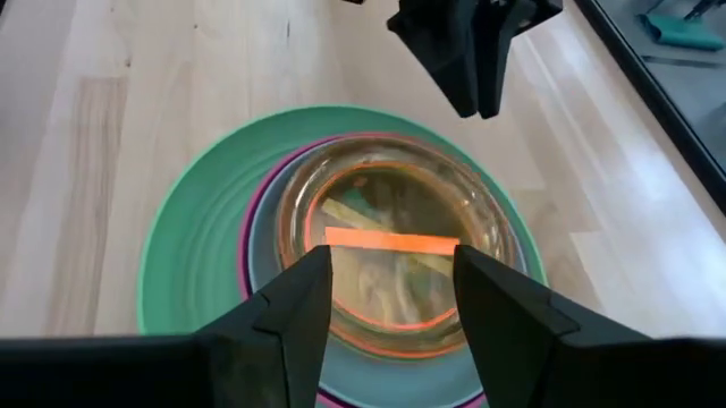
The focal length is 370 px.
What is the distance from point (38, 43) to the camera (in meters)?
0.287

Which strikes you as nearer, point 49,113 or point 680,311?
point 49,113

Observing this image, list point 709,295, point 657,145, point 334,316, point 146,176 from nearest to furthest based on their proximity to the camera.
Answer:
point 334,316
point 146,176
point 709,295
point 657,145

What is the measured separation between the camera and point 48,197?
22.6cm

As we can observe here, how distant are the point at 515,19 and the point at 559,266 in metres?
0.197

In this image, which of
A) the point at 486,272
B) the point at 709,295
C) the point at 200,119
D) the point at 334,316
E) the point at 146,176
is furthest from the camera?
the point at 709,295

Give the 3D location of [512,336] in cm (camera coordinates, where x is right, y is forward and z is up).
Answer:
(3.2, 7.7, -2.8)

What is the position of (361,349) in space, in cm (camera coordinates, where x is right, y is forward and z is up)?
(0.0, 18.6, -7.3)

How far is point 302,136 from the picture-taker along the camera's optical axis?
0.875 feet

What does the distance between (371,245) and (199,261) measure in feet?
0.329

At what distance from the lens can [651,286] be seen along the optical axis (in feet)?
1.061

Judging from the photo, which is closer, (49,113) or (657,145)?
(49,113)

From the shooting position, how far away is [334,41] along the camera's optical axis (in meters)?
0.384

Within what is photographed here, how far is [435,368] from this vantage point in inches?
7.49

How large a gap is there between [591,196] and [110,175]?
1.337 feet

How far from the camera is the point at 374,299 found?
0.671ft

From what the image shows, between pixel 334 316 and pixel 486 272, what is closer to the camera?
pixel 486 272

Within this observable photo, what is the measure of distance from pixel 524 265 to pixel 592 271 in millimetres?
114

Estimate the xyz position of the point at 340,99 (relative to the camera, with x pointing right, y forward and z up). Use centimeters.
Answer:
(-2.0, 34.3, 9.8)

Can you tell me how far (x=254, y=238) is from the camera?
204mm

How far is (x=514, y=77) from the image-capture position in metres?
0.431

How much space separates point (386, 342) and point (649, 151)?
1.390ft

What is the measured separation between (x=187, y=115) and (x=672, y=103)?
0.563 meters
